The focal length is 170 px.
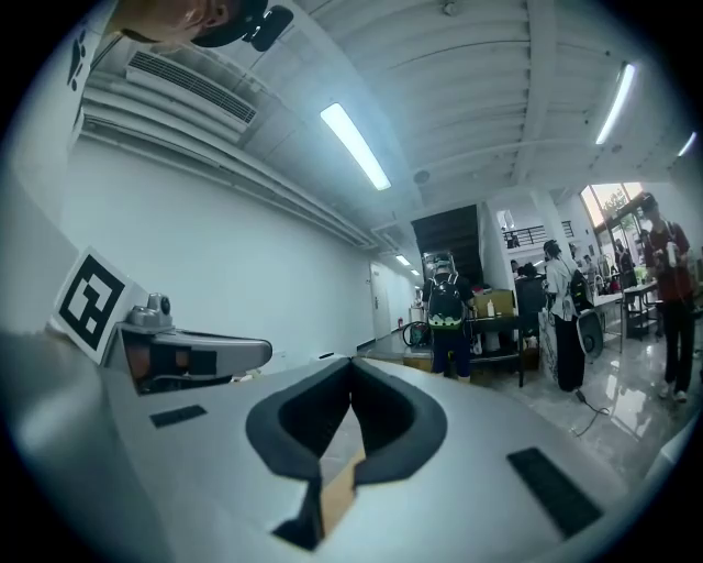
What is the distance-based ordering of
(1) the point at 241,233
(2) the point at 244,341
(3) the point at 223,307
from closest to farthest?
(2) the point at 244,341 < (3) the point at 223,307 < (1) the point at 241,233

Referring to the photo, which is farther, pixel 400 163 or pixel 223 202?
pixel 400 163

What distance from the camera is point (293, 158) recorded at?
163.3cm

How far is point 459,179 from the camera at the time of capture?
2020 mm

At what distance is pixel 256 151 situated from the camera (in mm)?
1420

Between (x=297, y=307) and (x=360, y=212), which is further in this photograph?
(x=360, y=212)

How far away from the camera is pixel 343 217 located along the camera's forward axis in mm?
2490

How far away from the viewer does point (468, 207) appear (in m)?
2.438

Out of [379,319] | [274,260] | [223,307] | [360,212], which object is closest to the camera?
[223,307]

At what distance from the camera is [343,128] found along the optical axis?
1.051 meters

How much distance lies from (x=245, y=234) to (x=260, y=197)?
1.616ft

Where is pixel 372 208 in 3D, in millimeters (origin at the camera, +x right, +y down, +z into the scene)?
(370, -1212, 2751)

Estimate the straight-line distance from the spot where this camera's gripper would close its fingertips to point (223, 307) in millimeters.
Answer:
1672

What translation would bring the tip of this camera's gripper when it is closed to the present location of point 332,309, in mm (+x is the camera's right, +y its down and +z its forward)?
(-304, 456, 2510)

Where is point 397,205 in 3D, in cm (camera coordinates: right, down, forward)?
(78.3, -125.5, 266.9)

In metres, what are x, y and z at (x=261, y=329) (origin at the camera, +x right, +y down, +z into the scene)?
(-0.935, 0.537, 1.565)

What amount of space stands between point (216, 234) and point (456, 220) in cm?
359.3

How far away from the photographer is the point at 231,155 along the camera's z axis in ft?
3.849

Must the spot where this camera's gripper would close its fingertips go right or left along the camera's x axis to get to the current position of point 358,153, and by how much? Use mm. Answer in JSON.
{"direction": "right", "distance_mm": 71}

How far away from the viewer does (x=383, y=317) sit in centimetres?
433.2

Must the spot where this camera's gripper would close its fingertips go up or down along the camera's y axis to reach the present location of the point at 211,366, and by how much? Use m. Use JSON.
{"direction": "down", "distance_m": 0.019}

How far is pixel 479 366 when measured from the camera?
5.822 feet

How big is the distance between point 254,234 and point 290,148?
1.039 meters

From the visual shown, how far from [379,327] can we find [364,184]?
3.211 metres

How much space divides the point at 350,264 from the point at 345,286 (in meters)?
0.530

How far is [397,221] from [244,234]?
2331mm

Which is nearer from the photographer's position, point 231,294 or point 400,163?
point 231,294
